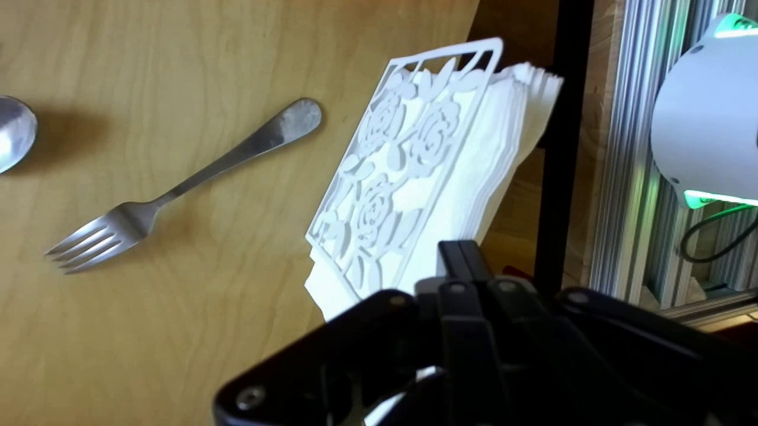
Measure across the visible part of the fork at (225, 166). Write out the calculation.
Real span ≈ 20.5 cm
Edge pixels: (62, 262), (320, 111)
Apparent span = sqrt((320 - 62)^2 + (262 - 111)^2) = 299 px
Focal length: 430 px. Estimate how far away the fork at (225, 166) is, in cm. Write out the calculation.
Depth = focal length * real span / apparent span = 430 * 20.5 / 299 = 29.5 cm
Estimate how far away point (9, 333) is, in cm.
29.8
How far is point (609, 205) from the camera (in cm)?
44.7
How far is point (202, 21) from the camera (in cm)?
28.7
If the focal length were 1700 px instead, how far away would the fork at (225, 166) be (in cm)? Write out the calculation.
Depth = focal length * real span / apparent span = 1700 * 20.5 / 299 = 116.6 cm
